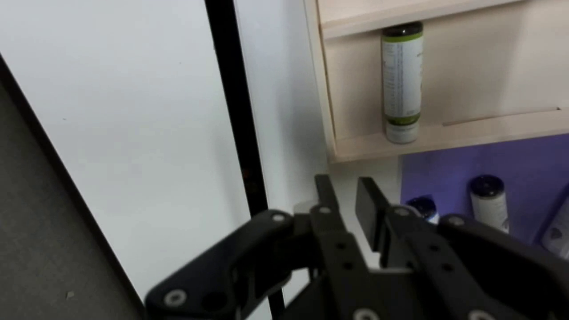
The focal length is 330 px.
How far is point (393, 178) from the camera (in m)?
0.27
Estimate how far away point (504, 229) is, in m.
0.27
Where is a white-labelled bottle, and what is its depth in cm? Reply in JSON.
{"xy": [402, 80], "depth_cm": 21.7}
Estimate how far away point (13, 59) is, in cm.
23.8
